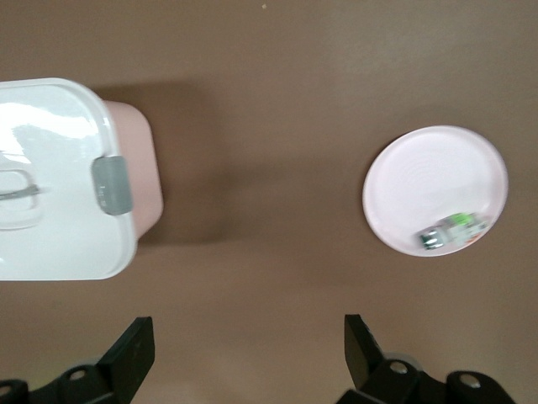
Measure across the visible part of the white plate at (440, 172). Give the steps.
Physical size ≈ 18.8 cm
Edges: (363, 191), (507, 191)
Size in pixels = 507 - 363 = 144 px
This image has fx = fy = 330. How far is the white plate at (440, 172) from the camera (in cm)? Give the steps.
Depth = focal length · physical size / size in pixels = 330 · 18.8 / 144 = 43.1 cm
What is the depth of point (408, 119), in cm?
44.1
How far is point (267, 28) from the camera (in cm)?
43.6
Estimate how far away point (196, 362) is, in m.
0.60
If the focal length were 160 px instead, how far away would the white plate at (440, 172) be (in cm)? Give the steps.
Depth = focal length · physical size / size in pixels = 160 · 18.8 / 144 = 20.9 cm
